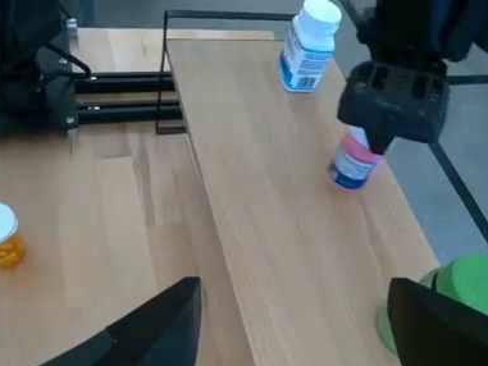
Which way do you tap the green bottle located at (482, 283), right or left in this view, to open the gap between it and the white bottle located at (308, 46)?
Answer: right
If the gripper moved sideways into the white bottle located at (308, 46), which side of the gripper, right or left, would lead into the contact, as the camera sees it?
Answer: right
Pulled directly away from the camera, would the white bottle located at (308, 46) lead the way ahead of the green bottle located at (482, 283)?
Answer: yes
